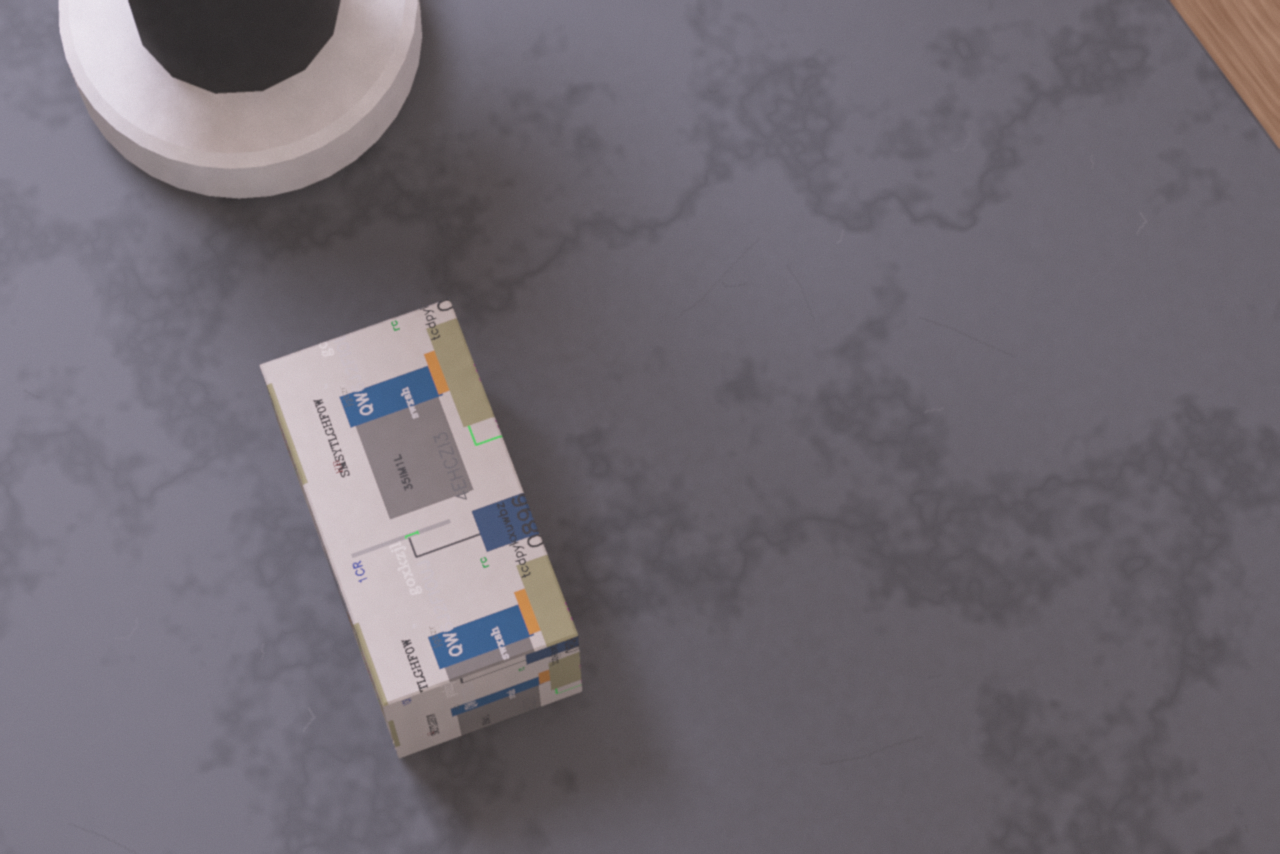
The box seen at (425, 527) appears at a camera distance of 109.6 cm.
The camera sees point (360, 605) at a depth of 108.8 cm.
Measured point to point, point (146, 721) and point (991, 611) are 29.0 cm apart.
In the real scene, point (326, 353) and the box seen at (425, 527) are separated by 6.8 cm, point to point.
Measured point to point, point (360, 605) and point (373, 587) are 0.7 cm apart.
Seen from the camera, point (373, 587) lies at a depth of 109.0 cm.
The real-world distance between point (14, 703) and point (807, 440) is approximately 28.6 cm.
